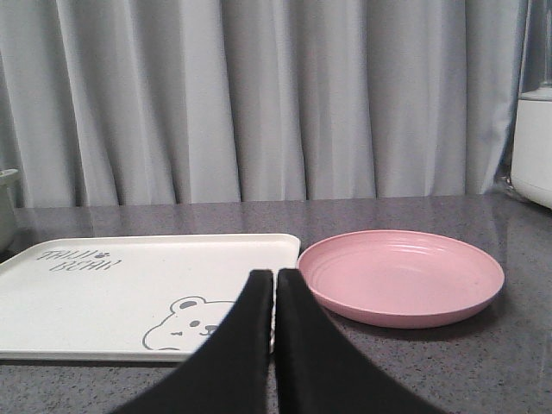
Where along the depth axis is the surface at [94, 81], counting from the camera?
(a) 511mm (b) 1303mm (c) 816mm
(c)
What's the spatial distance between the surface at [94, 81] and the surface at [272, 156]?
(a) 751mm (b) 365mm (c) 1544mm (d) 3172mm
(b)
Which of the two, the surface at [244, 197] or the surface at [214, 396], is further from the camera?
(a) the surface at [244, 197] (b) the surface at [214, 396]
(a)
